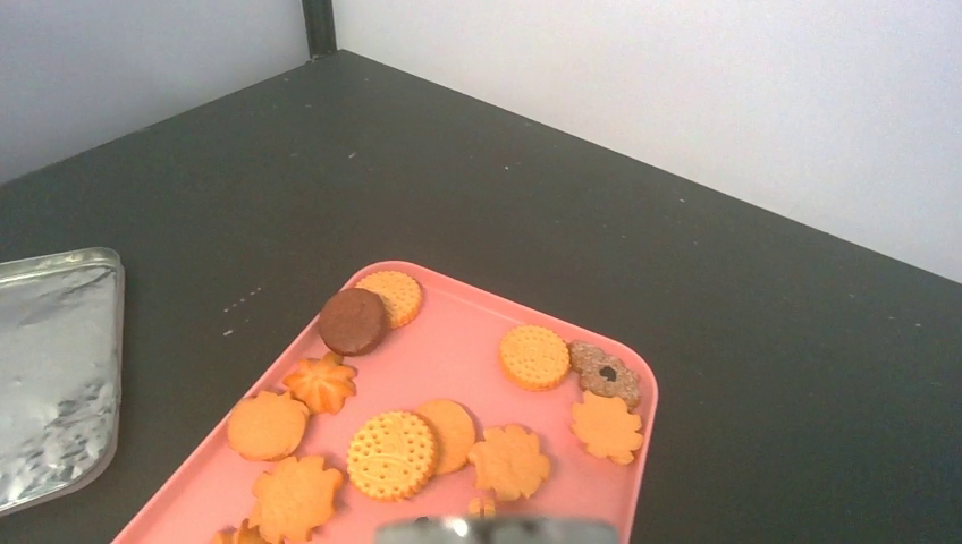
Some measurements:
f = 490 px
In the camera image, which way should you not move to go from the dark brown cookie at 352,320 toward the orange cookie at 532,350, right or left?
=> left
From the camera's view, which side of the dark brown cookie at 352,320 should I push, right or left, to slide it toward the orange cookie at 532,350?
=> left
